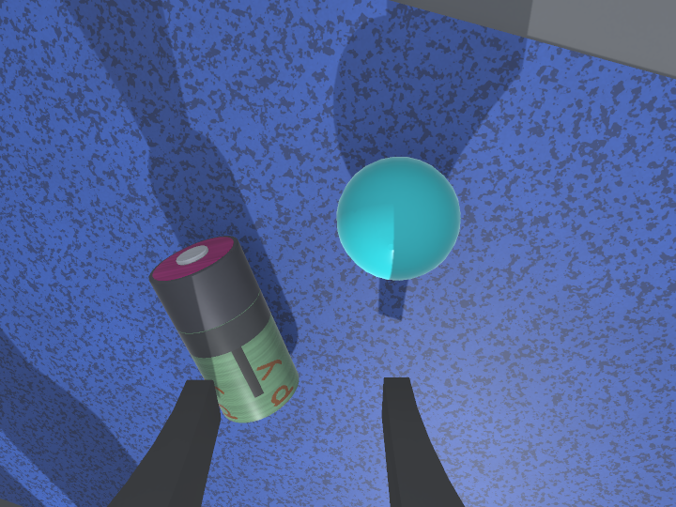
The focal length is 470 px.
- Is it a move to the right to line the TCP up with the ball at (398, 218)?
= yes
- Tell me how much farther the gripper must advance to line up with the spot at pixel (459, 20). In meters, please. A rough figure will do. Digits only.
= 0.02
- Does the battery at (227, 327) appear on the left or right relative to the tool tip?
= left
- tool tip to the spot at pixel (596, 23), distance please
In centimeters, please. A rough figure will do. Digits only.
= 11
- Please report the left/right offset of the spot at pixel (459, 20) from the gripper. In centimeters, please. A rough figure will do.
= right 4
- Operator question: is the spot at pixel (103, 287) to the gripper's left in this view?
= yes
